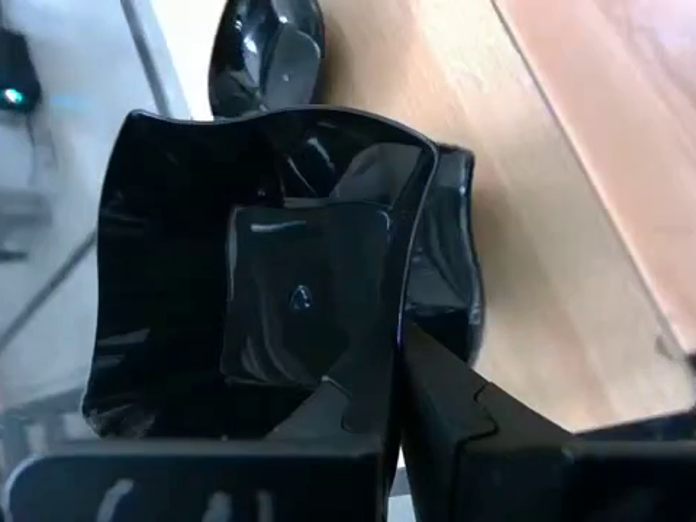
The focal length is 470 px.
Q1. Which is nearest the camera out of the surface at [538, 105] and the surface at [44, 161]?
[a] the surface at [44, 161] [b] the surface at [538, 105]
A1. [b] the surface at [538, 105]

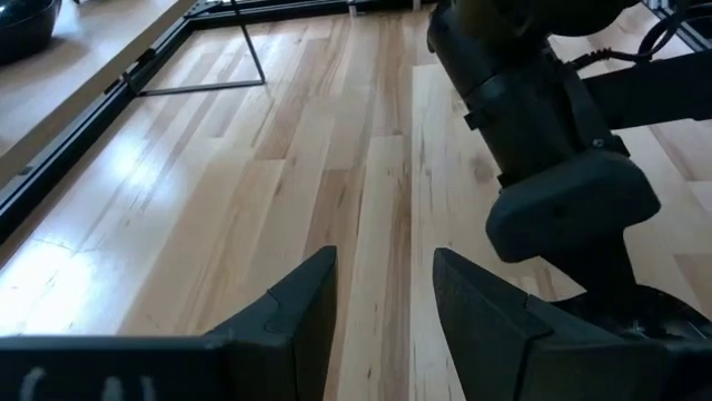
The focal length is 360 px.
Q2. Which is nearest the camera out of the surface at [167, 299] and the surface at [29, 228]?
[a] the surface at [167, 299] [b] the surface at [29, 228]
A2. [a] the surface at [167, 299]

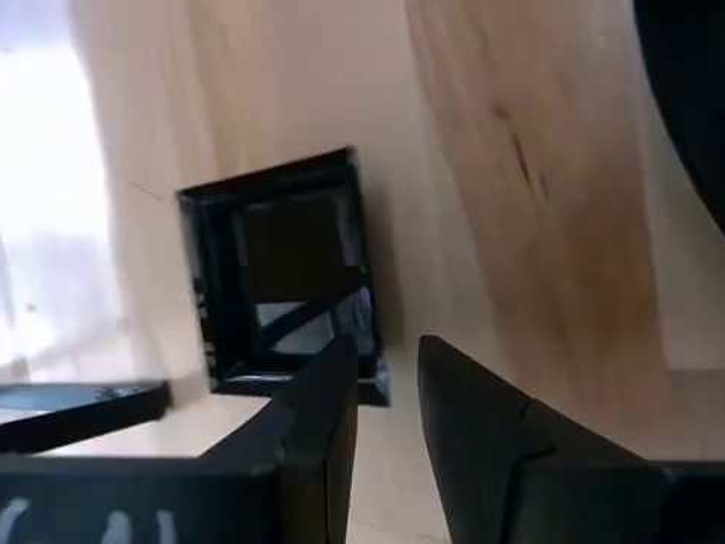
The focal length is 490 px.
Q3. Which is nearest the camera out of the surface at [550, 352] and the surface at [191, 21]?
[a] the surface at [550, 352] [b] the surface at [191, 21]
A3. [a] the surface at [550, 352]

